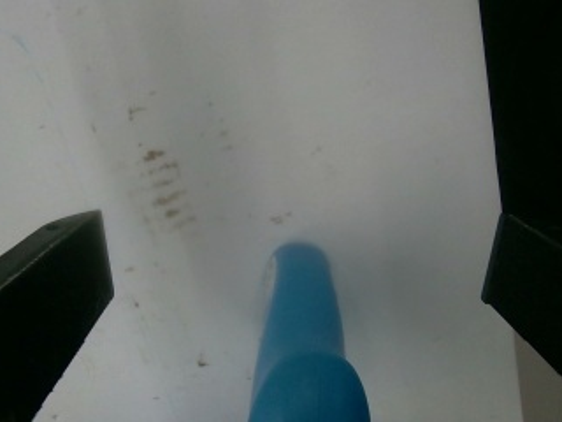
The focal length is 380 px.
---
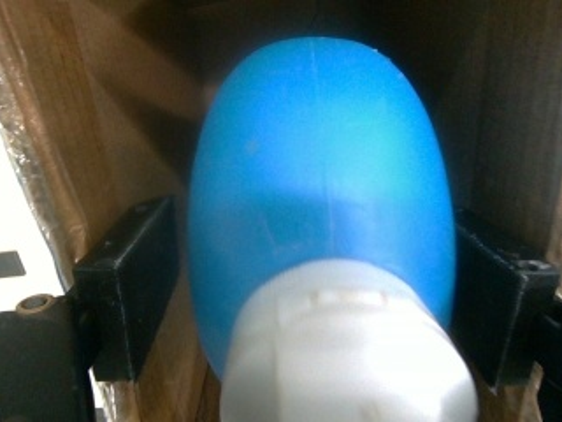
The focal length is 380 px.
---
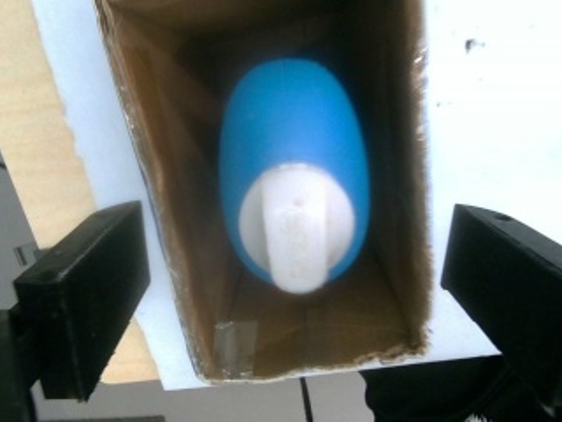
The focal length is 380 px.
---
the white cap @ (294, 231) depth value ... 9.8 centimetres.
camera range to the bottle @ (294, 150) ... 11.6 centimetres.
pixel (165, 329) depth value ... 35.1 centimetres.
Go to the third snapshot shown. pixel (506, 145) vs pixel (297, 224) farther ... Pixel (506, 145).
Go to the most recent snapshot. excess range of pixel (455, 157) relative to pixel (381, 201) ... 11.6 centimetres.
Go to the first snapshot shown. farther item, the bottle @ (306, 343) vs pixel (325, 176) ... Pixel (325, 176).
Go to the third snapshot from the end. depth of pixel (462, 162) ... 28.0 centimetres.
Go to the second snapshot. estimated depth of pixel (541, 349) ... 6.7 centimetres.
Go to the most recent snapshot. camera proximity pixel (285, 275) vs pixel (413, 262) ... Pixel (285, 275).
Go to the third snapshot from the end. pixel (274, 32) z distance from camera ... 25.5 centimetres.
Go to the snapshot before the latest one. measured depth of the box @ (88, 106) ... 8.4 centimetres.
